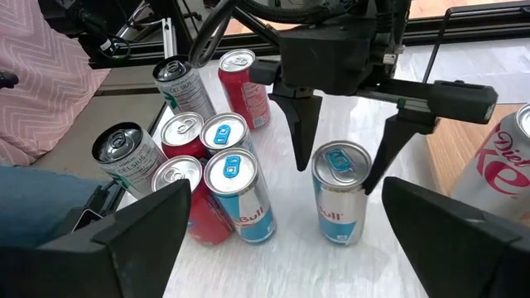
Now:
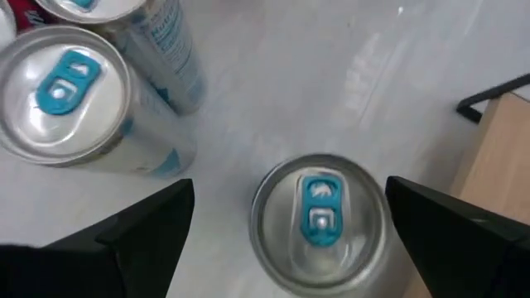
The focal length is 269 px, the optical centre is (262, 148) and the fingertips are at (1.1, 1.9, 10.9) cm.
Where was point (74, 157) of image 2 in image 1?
[235, 191]
